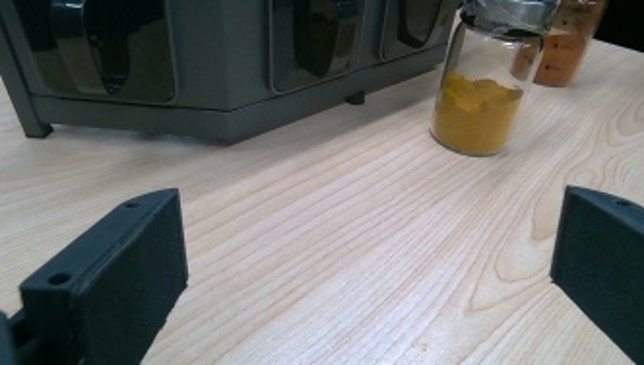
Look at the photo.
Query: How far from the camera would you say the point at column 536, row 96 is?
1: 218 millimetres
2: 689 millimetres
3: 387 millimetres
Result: 3
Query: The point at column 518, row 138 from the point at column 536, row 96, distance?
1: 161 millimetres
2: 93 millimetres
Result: 2
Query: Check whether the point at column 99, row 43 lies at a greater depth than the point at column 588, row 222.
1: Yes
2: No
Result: 1
